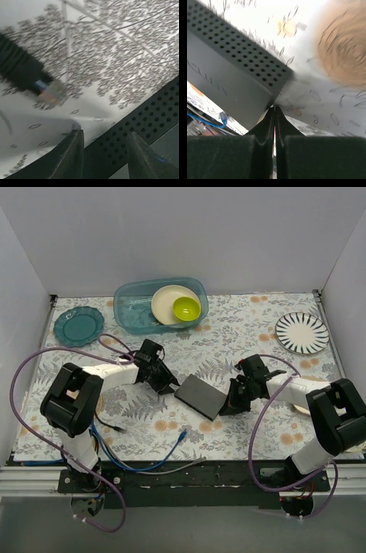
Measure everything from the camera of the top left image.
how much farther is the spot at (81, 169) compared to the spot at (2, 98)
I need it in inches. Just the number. 0.8
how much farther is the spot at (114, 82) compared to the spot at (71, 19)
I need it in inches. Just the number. 1.4
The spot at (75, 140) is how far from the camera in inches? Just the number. 4.8
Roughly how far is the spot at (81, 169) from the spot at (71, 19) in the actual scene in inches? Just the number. 2.8
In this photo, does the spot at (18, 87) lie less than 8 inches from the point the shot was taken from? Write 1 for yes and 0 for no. 1
